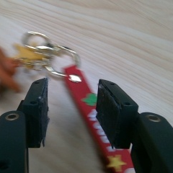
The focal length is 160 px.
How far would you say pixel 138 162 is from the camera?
0.232 feet

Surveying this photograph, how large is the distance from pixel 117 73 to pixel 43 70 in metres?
0.07

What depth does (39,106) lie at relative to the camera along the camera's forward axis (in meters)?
0.07

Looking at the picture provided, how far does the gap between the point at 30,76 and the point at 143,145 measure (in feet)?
0.33

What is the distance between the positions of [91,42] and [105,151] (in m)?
0.10

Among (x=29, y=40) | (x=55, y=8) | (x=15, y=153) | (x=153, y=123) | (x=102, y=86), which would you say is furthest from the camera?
(x=55, y=8)

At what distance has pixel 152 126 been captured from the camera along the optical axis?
6.8 centimetres

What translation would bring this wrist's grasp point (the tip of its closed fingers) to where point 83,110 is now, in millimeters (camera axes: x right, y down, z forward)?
(8, 12, 12)

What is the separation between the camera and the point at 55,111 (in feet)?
0.41

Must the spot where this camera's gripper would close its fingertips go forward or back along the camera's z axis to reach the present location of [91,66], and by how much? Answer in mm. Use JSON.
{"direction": "forward", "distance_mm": 37}

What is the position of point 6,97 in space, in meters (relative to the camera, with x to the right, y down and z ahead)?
(-0.066, 0.009, 0.120)

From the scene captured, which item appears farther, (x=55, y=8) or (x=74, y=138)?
(x=55, y=8)

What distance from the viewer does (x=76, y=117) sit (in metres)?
0.13

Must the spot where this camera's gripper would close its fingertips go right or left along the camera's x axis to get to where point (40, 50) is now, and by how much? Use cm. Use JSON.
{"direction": "left", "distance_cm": 3.3}

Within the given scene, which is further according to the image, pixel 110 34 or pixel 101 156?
pixel 110 34

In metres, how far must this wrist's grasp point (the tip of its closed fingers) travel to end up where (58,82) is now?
0.03

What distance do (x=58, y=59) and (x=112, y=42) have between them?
5.8 centimetres

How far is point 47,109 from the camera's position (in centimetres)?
10.0

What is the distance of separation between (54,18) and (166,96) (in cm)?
13.2

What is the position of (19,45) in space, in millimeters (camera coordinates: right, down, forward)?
(-64, -40, 141)

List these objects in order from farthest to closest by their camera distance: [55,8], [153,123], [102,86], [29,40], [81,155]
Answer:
[55,8] > [29,40] > [81,155] > [102,86] > [153,123]

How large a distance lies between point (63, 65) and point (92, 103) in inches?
1.74

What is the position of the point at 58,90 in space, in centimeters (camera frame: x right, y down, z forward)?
(-2.4, 0.3, 13.3)

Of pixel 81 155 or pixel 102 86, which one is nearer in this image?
pixel 102 86

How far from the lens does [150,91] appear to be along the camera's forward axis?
15.3 centimetres

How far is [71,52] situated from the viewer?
0.492 feet

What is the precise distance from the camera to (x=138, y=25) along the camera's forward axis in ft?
0.59
